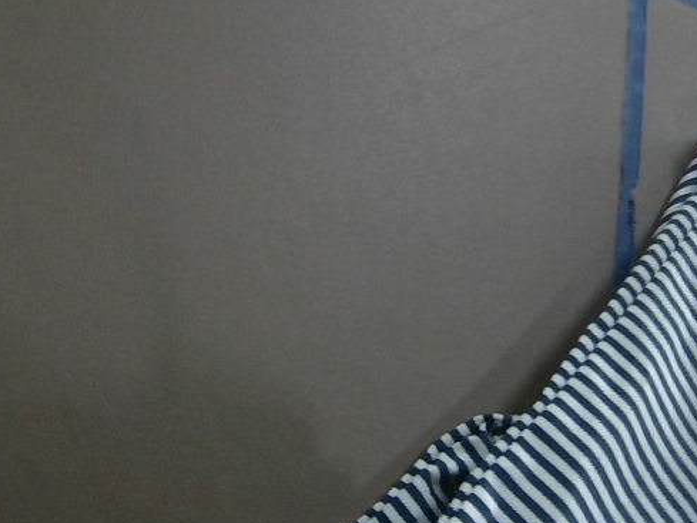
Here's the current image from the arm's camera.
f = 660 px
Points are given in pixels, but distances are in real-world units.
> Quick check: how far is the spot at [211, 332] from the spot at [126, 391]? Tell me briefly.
Looks like 2.9 cm.
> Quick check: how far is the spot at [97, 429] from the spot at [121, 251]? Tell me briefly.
Looks like 5.1 cm.
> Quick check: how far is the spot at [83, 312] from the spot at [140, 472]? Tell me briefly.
Looks like 4.7 cm.
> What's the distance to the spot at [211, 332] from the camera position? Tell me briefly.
19.7 cm or so.
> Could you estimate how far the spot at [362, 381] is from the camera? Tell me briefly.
I'd say 21.1 cm.
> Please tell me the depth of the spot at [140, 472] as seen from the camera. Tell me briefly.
Roughly 18.2 cm.
